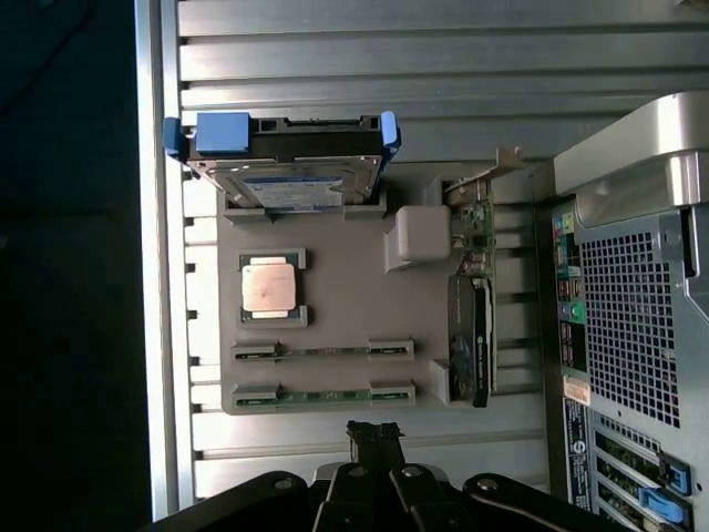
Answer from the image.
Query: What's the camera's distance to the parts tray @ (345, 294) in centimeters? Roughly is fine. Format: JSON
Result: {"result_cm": 37}
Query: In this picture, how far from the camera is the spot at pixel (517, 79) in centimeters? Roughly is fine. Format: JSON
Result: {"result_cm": 39}
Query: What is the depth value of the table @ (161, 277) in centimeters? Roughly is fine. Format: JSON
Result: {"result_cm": 37}
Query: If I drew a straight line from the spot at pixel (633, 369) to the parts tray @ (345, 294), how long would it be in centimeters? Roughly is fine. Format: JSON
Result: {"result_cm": 21}
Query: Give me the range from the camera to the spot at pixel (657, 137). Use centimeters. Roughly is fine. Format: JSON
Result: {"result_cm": 22}
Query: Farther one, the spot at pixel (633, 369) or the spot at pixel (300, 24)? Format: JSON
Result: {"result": "spot at pixel (300, 24)"}
